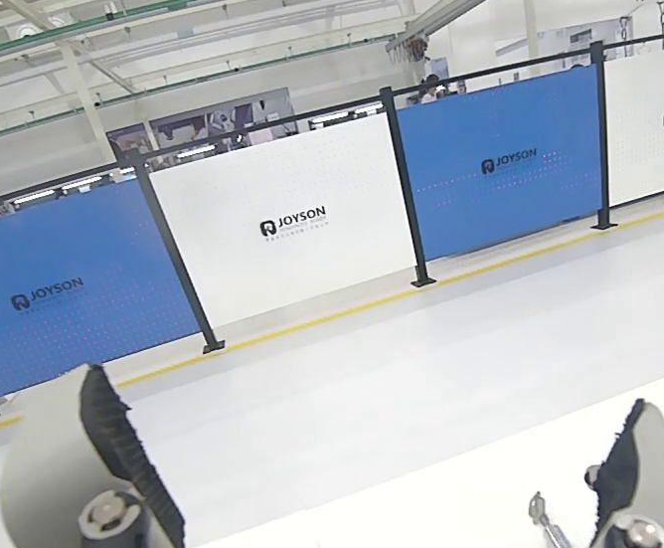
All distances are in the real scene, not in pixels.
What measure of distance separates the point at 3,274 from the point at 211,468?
1824mm

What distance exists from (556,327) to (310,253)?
4.907 feet

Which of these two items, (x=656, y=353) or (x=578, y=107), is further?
(x=578, y=107)

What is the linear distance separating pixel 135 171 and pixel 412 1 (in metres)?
4.18

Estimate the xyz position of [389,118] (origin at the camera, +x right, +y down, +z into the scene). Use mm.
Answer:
(333, -875, 2935)

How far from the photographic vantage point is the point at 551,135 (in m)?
3.12

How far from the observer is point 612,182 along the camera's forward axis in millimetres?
3322

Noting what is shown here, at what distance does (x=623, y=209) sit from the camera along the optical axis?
11.715 ft

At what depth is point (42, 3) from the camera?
4.58 m

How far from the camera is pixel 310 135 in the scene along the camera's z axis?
2888 mm

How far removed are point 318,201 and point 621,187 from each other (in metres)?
2.17

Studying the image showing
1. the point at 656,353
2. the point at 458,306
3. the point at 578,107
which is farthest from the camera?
the point at 578,107

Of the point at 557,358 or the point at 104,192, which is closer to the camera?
the point at 557,358

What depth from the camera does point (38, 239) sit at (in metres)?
2.81

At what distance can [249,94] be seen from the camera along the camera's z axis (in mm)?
5625

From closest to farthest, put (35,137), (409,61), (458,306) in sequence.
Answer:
(458,306) < (35,137) < (409,61)

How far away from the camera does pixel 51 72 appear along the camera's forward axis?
518.1 cm

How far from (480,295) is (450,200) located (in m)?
0.65

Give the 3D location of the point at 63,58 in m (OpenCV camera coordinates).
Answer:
(-2.605, -2.070, 5.270)

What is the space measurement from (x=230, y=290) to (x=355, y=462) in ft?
5.38

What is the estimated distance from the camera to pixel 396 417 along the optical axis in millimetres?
1810

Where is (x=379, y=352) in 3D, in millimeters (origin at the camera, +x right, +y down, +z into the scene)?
(240, 397, 2427)

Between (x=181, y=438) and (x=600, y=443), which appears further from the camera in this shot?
(x=181, y=438)
